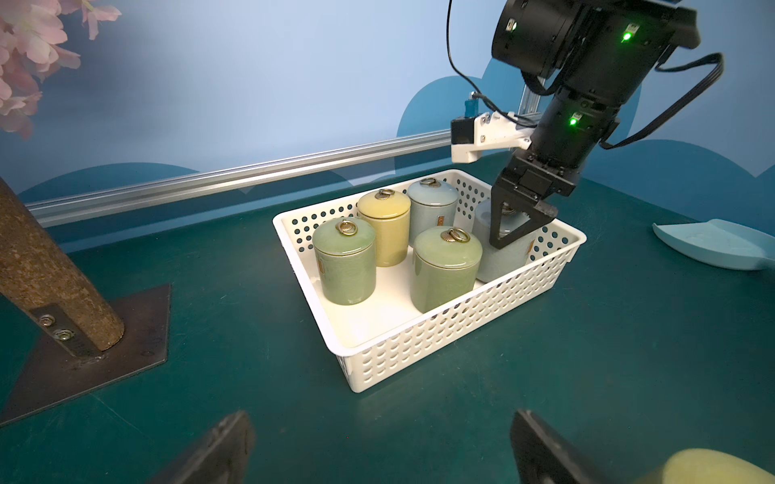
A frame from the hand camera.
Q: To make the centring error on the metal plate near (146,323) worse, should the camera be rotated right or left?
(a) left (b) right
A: (b)
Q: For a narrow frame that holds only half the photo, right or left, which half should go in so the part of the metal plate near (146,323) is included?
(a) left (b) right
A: (a)
